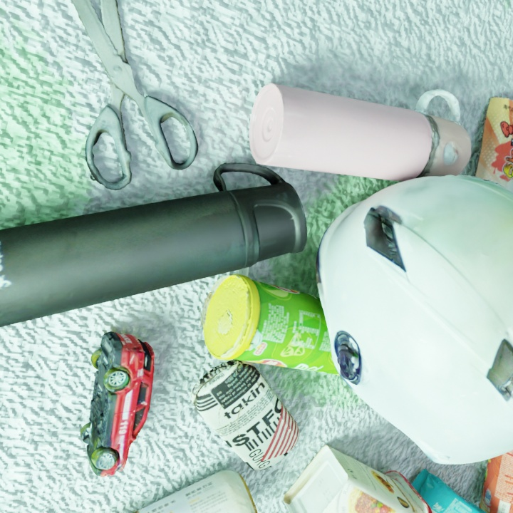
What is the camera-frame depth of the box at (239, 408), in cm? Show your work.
Edge pixels: (211, 369), (280, 460)
Actual span parallel to the image plane ≈ 10.7 cm
Span in the image = √((280 - 211)² + (460 - 369)²) = 114 px
Focal length ≈ 650 px
Depth = focal length · actual span / span in the image = 650 · 10.7 / 114 = 61.0 cm
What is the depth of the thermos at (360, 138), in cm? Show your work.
Edge pixels: (249, 120), (469, 161)
Actual span parallel to the image plane ≈ 19.4 cm
Span in the image = √((469 - 249)² + (161 - 120)²) = 224 px
Depth = focal length · actual span / span in the image = 650 · 19.4 / 224 = 56.3 cm
